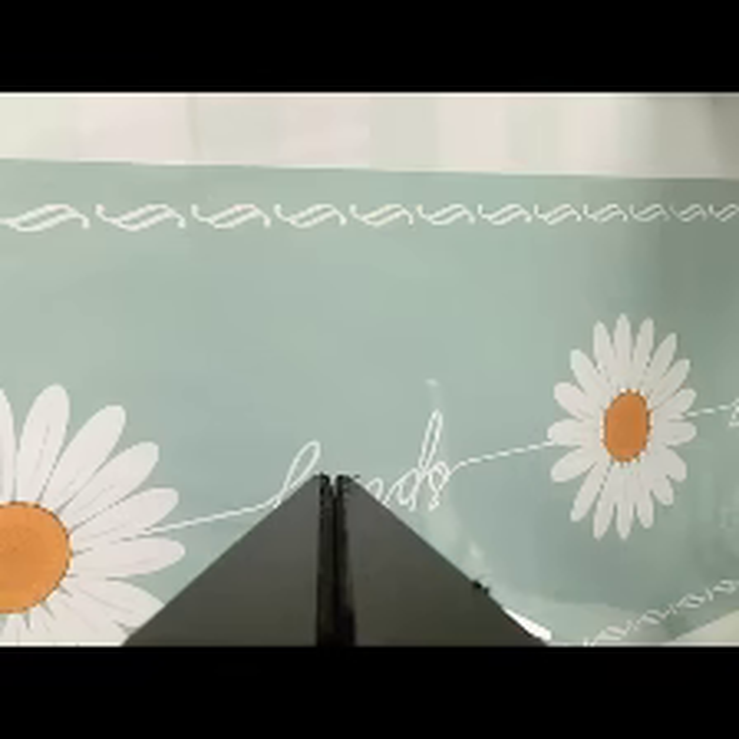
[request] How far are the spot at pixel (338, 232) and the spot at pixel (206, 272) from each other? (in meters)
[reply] 0.061 m
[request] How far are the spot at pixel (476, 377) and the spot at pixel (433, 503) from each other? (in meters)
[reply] 0.062 m
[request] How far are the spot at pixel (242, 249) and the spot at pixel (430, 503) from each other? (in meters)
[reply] 0.144 m
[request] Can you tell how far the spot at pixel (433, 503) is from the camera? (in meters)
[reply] 0.362 m
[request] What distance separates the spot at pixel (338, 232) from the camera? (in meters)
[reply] 0.327 m
